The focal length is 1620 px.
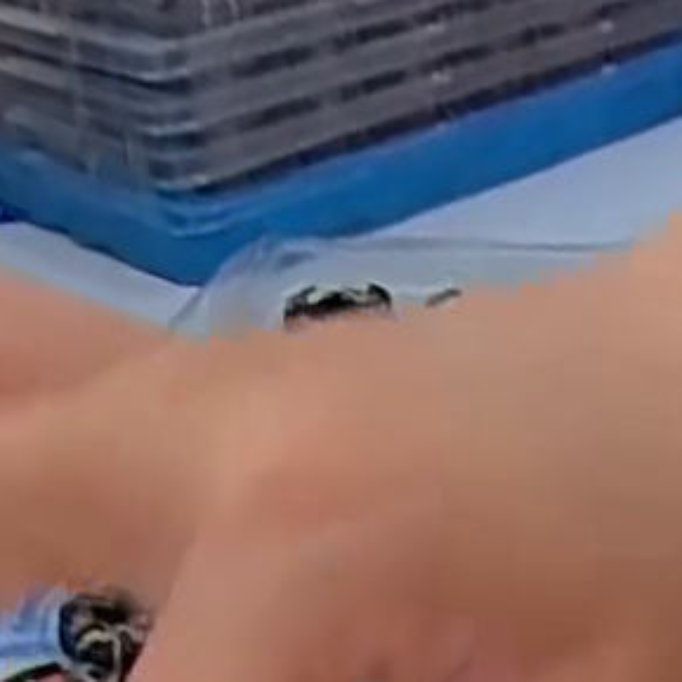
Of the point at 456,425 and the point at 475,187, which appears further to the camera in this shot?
the point at 475,187

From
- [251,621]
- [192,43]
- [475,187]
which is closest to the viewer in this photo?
[251,621]

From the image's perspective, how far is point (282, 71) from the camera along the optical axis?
542mm

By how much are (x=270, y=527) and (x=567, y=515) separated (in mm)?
37

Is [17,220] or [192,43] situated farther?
[17,220]

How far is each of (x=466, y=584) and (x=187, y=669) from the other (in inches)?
1.21

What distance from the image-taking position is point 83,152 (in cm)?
55.9

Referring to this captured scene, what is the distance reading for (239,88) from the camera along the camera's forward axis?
0.535 metres

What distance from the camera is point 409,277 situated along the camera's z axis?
475 millimetres

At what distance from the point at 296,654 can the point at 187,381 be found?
0.037 meters

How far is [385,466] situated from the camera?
0.174 meters

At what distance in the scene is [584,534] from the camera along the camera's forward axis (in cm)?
18.4

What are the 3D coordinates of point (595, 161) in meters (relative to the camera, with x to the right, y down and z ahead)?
(0.096, -0.067, 0.613)

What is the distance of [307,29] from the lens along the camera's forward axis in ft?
1.801

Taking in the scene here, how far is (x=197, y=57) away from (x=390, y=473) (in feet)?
1.204

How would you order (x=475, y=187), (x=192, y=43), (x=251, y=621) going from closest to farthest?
(x=251, y=621) < (x=192, y=43) < (x=475, y=187)

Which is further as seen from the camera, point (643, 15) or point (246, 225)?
point (643, 15)

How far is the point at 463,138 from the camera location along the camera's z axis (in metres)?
0.588

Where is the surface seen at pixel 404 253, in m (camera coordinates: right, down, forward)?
(0.019, -0.025, 0.478)

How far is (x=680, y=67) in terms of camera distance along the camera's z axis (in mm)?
649

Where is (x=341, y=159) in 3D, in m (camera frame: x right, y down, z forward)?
(0.001, -0.060, 0.558)

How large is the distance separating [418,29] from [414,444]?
1.368 ft
